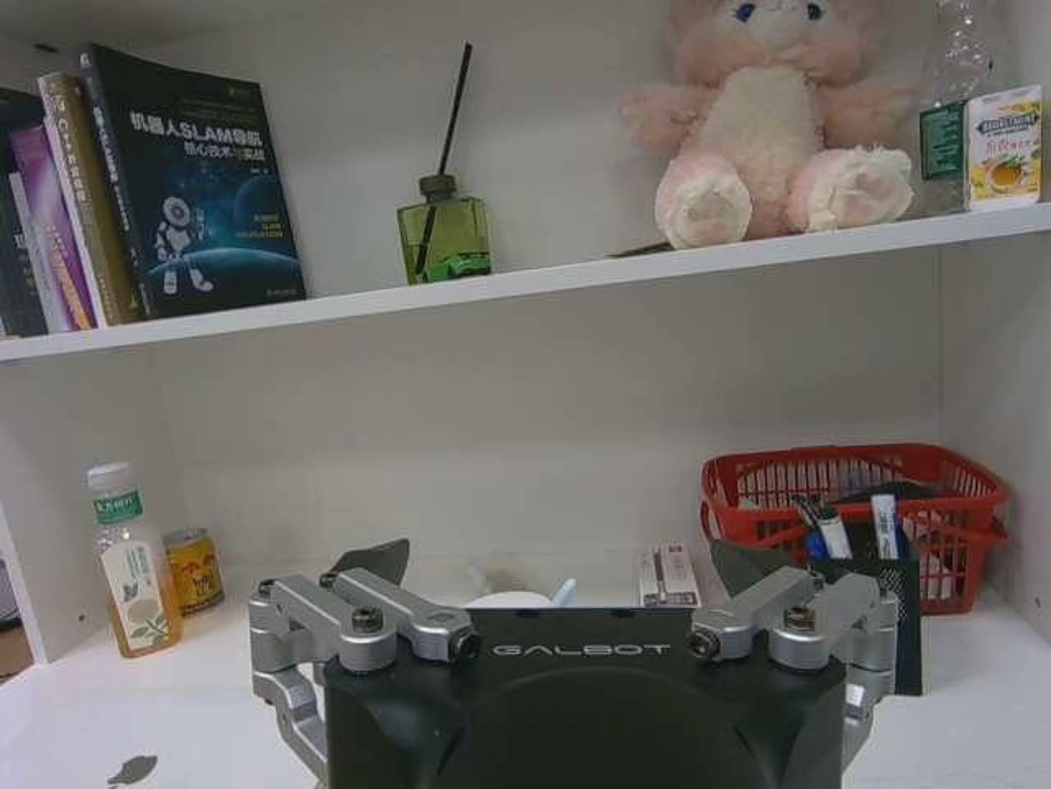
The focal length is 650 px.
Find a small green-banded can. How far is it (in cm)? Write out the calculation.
Pixel: (194, 569)
Edges: (185, 530), (205, 608)
Size in pixels = √((205 − 185)² + (608 − 530)²) = 81 px
Real size ≈ 9.5 cm
Depth = focal length × real size ÷ size in pixels = 650 × 9.5 ÷ 81 = 76.2 cm
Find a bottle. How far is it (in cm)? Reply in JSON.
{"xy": [125, 561], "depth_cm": 65.9}
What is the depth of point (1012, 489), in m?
0.552
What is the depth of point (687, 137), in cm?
59.2
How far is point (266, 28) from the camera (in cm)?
73.1
